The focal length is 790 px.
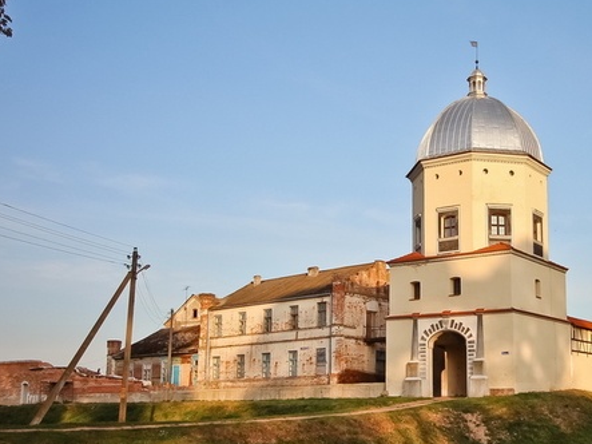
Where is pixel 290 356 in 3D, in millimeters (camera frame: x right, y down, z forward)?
(-248, 8155, 48111)

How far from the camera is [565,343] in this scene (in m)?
36.0

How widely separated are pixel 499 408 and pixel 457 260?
817cm

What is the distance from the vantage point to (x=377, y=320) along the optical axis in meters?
48.7

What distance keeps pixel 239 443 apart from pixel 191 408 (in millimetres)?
14048

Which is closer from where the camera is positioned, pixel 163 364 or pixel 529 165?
pixel 529 165

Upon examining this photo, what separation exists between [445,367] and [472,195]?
8593 millimetres

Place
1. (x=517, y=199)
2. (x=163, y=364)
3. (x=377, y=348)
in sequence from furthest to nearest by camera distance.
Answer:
(x=163, y=364)
(x=377, y=348)
(x=517, y=199)

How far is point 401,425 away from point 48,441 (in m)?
11.3

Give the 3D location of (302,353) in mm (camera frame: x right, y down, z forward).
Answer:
(466, 7895, 47445)

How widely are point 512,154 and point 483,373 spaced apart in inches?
416

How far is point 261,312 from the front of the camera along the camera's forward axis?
5091cm

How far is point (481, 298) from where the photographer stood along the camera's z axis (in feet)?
112

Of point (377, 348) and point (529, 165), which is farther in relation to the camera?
point (377, 348)

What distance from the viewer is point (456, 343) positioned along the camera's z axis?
1470 inches

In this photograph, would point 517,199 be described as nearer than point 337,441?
No

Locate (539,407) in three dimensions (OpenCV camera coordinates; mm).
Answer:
(9454, 7202, 29440)

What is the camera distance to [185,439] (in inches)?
901

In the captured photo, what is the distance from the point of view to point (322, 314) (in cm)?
4708

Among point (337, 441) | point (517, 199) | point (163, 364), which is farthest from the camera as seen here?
point (163, 364)

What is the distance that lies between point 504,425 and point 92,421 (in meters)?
17.6

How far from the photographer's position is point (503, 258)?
33.8m

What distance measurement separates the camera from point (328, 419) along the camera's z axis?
2621cm
